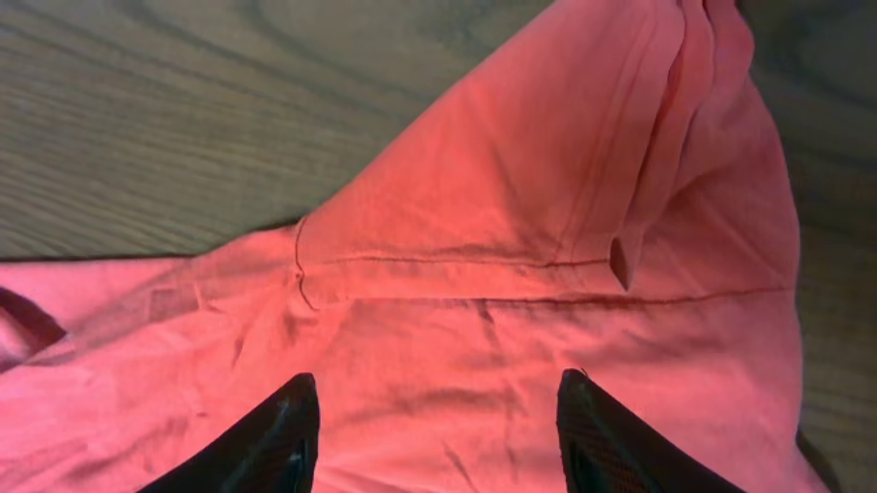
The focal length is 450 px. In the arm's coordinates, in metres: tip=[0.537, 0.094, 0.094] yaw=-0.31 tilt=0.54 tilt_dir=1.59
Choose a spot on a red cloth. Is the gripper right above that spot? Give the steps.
Red cloth: at (521, 206)
Going straight down, the gripper lands at: (477, 344)
Offset right in the image: about 0.019 m
Offset up in the image: about 0.056 m
Image right, in the arm's axes = (cos(yaw), sin(yaw)) = (cos(-0.31), sin(-0.31)) = (0.952, -0.305)
Image up, in the arm's axes = (-sin(yaw), cos(yaw)) = (0.305, 0.952)
Move = offset right * image right + offset up * image up = 0.019 * (0.952, -0.305) + 0.056 * (0.305, 0.952) = (0.035, 0.048) m
Goal = tip + move = (0.537, 0.094) + (0.035, 0.048) = (0.572, 0.142) m
Distance to move = sqrt(0.035^2 + 0.048^2) = 0.059 m
Lined up (within 0.02 m)? 0.059 >= 0.02, so no
